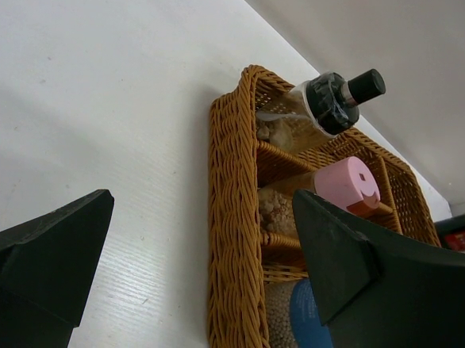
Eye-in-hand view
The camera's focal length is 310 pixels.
Question: What distance along the pointing axis separates the jaws from the wicker tray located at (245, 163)? Tell me briefly.
Answer: Still 8.0 centimetres.

